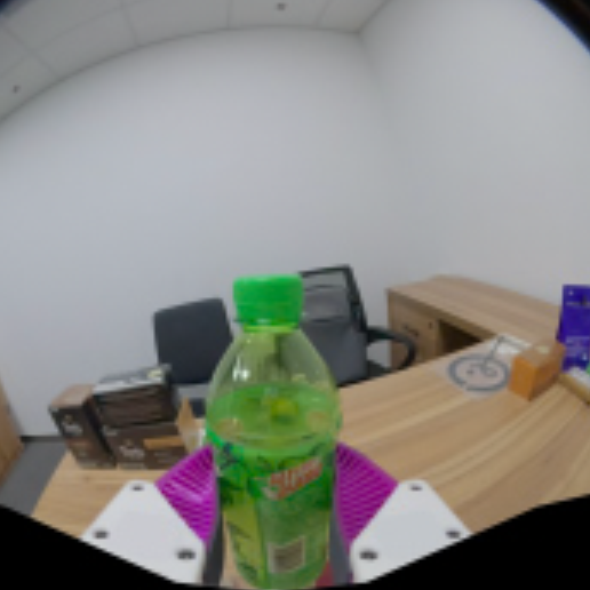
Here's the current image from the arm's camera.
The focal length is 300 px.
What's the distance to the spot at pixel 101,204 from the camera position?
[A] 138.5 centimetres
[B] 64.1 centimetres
[A]
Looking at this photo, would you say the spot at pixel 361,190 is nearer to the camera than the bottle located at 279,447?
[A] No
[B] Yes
[A]
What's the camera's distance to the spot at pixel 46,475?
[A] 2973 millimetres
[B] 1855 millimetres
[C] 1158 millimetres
[C]
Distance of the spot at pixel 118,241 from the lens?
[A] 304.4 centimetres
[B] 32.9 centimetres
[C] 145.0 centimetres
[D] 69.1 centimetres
[C]
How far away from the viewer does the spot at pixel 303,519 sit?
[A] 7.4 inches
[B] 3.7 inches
[B]
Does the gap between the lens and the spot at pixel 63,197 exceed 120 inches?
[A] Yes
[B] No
[B]
